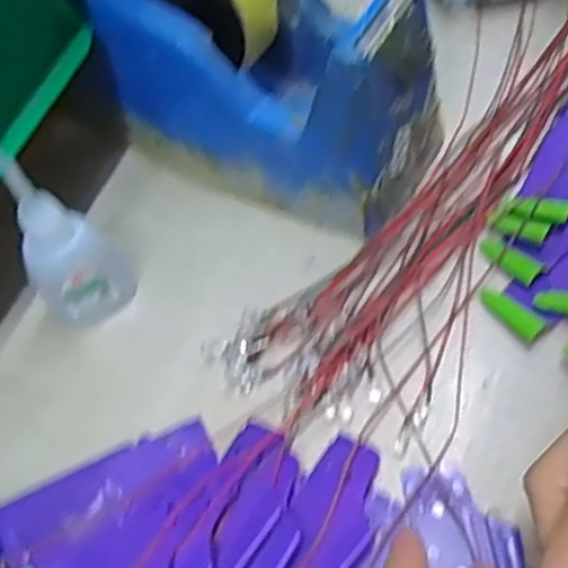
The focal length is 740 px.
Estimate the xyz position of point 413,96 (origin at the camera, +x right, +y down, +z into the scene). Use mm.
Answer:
(53, -77, 301)

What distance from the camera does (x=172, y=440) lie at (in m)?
0.291

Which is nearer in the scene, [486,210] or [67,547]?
[67,547]

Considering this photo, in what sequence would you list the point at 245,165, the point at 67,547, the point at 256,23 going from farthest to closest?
the point at 245,165, the point at 256,23, the point at 67,547

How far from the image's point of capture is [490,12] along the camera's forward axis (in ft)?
1.271

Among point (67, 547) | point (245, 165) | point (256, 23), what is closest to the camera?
point (67, 547)

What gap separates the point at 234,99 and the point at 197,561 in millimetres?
177

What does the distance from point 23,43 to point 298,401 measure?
170mm

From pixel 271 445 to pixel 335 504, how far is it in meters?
0.033

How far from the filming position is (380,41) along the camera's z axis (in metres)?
0.268

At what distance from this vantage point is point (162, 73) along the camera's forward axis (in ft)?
1.028

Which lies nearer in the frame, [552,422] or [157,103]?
[552,422]

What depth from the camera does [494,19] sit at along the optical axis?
1.264 ft

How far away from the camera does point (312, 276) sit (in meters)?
0.322

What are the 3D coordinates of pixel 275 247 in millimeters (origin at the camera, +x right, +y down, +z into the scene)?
(-3, -16, 333)

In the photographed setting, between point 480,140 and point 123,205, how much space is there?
0.560 ft

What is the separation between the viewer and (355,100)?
27.1 cm

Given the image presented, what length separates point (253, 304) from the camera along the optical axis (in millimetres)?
319

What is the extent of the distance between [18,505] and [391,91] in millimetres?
210

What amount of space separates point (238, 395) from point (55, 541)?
8.5 centimetres

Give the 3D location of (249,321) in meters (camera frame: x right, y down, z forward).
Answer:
(-0.014, 0.016, 0.310)

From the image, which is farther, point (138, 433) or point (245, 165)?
point (245, 165)

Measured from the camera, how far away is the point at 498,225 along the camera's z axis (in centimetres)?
32.0
